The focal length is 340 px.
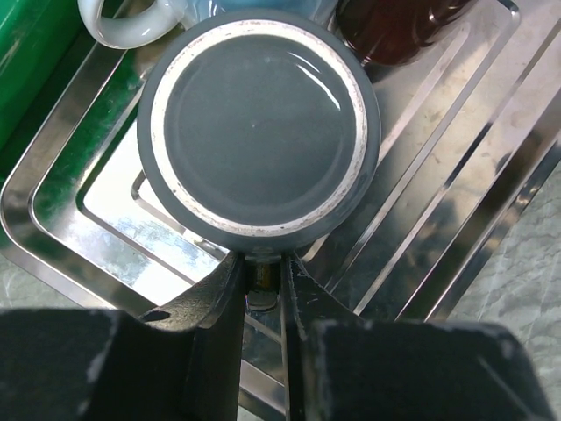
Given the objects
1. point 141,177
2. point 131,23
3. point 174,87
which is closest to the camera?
point 174,87

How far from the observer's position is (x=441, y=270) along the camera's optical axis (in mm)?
208

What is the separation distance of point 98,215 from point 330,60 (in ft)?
0.518

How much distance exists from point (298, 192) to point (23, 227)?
0.560ft

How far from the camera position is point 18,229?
0.190m

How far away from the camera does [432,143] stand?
20.4 cm

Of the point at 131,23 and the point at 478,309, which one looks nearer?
the point at 131,23

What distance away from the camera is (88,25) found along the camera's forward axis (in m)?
0.151

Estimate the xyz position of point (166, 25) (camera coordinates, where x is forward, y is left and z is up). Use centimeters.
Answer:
(17.5, 5.8, 9.6)

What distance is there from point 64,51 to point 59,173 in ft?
0.215

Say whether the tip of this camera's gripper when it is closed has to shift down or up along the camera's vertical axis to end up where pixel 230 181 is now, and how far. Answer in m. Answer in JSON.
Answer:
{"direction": "up", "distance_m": 0.028}

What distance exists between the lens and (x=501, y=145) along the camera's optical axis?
20.5 cm

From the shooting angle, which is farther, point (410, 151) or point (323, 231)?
point (410, 151)

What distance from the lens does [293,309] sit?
0.269 ft

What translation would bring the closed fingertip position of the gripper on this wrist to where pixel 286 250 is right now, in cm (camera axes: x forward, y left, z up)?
(-3.0, -0.8, 0.5)

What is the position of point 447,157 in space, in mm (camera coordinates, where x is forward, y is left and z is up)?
(204, -101, 33)

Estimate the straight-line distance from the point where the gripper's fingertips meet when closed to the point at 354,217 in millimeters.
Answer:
77

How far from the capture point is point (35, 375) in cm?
3.1

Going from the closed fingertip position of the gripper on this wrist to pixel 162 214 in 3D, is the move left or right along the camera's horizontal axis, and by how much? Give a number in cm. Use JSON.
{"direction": "left", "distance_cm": 6.2}

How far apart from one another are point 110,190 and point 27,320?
0.180m

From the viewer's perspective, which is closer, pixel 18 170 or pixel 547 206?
pixel 18 170

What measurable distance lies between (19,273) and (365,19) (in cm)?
23.8

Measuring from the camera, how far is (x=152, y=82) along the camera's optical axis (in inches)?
4.35

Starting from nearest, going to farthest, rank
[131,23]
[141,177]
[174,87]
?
[174,87], [131,23], [141,177]

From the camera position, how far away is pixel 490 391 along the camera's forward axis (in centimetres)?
3.0

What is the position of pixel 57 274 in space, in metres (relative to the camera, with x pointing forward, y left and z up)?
(0.191, 0.125, -0.035)

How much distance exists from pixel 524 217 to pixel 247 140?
0.191 m
